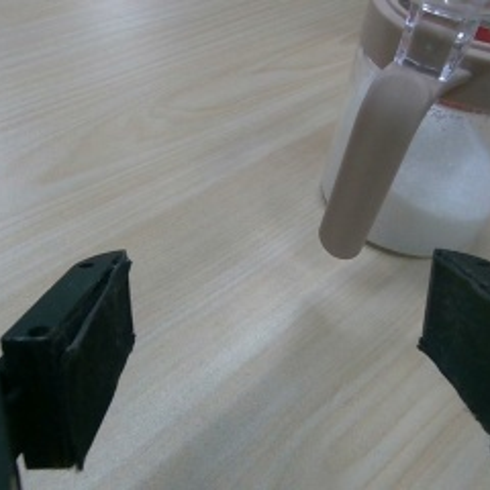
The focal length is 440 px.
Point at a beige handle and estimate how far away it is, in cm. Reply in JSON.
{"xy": [403, 90], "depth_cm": 12.4}
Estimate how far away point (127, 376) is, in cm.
15.4
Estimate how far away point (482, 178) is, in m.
0.165
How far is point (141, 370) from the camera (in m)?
0.156
